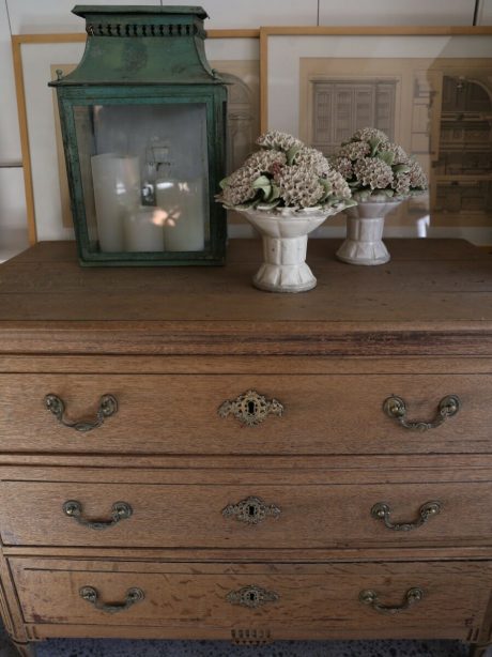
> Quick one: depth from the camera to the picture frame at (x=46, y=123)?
Close to 6.8 feet.
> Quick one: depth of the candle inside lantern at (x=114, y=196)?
Close to 6.1 feet.
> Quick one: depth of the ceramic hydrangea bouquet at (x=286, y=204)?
Close to 5.4 feet.
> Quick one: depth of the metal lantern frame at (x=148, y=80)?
Close to 5.8 feet.
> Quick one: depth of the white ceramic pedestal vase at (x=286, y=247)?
Close to 5.6 feet.
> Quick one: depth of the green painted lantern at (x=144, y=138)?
Close to 6.0 feet.
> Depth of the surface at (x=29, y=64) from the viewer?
6.7 feet from the camera.
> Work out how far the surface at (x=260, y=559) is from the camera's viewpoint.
5.9 feet or so.
